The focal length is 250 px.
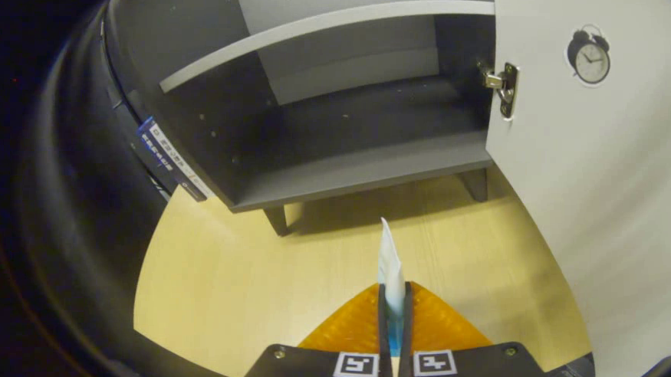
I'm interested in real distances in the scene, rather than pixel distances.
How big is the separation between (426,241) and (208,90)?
0.364m

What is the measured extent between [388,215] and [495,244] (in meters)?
0.159

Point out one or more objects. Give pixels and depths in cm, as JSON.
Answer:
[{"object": "open cabinet", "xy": [330, 128], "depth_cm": 37.3}, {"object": "bench", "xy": [245, 274], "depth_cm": 36.6}]

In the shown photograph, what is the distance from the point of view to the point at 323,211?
0.398m

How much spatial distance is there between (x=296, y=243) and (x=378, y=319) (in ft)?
0.959

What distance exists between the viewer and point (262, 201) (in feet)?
0.999

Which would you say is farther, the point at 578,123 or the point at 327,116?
the point at 327,116

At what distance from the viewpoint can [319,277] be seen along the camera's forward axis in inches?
12.82

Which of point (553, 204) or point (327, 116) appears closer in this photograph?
point (553, 204)

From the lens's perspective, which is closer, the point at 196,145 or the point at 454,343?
the point at 454,343

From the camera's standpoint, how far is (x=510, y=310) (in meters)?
0.205

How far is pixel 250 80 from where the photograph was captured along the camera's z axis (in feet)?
1.244

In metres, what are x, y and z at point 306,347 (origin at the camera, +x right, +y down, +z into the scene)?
(-0.015, 0.066, 0.075)

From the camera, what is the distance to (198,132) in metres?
0.253

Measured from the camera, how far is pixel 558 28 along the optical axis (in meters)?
0.076

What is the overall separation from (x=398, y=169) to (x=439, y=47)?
0.305 metres

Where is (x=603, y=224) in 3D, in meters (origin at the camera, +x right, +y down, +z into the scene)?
(0.169, 0.027, 0.090)

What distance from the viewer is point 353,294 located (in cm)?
29.3
